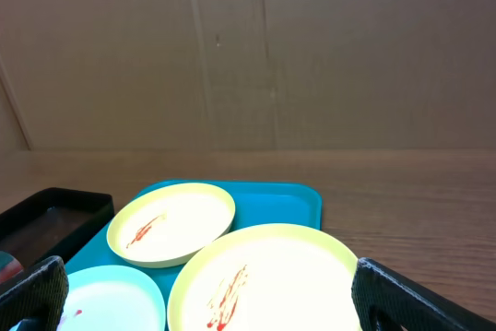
1. I want to know the distance between the gripper fingertips and the tray located at (271,202).
366 mm
